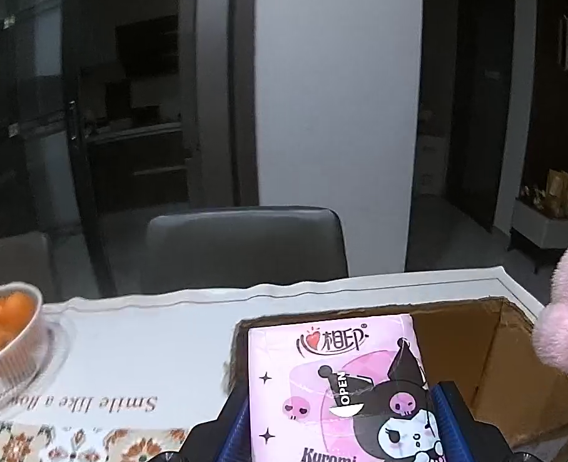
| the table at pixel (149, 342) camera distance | 50 centimetres |
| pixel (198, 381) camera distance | 43 centimetres |
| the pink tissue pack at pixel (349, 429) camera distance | 8 centimetres |
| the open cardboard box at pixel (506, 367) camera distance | 28 centimetres |
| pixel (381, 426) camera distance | 8 centimetres |
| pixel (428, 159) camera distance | 335 centimetres |
